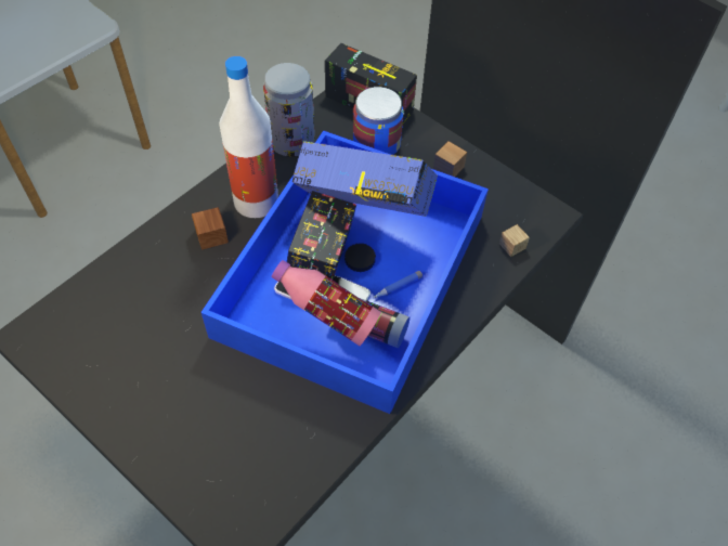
the spot at (x=544, y=478) distance to camera	1.91 m
range the block located at (x=514, y=241) to the bottle located at (x=327, y=301)	0.36 m
viewer distance to the jar located at (x=289, y=107)	1.29 m
the jar located at (x=289, y=107) to the box located at (x=322, y=234) straight line	0.24 m
farthest of the spot at (x=120, y=140) and the box located at (x=322, y=234)	the spot at (x=120, y=140)
depth to the bottle located at (x=327, y=301)	1.09 m
closer: the spot at (x=473, y=24) or the block located at (x=514, y=241)	the block located at (x=514, y=241)
the spot at (x=213, y=180) observed depth	1.36 m
